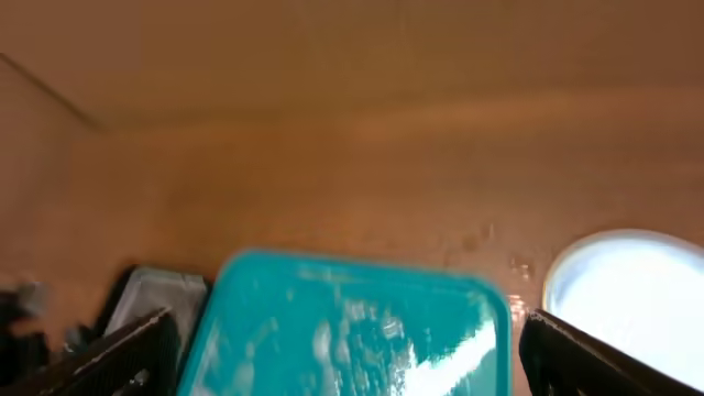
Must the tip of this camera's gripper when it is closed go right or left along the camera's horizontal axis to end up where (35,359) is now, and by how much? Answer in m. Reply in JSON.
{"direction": "left", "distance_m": 0.310}

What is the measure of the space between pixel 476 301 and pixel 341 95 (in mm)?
412

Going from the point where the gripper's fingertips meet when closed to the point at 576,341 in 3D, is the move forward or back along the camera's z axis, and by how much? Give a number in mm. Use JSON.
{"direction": "back", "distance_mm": 21}

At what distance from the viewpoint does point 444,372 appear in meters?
0.412

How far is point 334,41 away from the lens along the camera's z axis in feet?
1.786

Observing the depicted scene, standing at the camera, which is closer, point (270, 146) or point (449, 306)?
point (449, 306)

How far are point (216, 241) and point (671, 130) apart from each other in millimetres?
691

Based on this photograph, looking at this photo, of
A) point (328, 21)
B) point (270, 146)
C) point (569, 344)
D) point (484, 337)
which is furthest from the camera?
point (270, 146)

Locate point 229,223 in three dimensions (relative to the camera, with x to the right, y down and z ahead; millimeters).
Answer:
(-207, 47, 620)

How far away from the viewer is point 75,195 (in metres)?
0.797

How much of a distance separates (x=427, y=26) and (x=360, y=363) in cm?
45.9

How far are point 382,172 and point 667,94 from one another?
1.361 feet

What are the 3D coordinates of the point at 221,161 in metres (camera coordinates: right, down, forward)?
(-0.250, -0.070, 0.702)

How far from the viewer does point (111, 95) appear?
76.7cm

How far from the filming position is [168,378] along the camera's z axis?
91mm

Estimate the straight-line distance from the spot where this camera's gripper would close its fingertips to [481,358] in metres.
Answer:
0.380

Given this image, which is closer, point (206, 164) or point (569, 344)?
point (569, 344)

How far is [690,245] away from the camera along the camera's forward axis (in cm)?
40.1

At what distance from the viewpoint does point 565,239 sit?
1.458 ft

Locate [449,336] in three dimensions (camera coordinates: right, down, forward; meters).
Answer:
(0.121, 0.168, 0.429)

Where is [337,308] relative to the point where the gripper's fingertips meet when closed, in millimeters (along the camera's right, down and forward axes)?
(-16, 118, 392)

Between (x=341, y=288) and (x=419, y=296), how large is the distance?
10.8 centimetres

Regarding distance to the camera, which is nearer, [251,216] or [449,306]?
[449,306]

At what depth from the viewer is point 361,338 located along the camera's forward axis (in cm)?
45.8

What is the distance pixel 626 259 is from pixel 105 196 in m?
0.917

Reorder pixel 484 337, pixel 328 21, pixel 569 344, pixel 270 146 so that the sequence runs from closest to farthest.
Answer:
pixel 569 344 → pixel 484 337 → pixel 328 21 → pixel 270 146

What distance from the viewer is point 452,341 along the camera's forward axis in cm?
42.6
